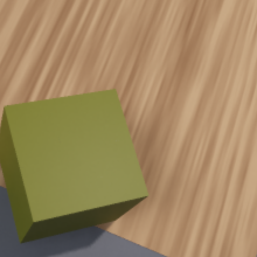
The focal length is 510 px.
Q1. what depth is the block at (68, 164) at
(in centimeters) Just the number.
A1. 17.4

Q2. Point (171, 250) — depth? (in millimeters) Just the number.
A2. 219

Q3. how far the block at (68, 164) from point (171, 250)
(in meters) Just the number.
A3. 0.072

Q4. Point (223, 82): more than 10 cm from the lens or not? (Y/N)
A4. Y

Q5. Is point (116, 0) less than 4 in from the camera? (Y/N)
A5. N

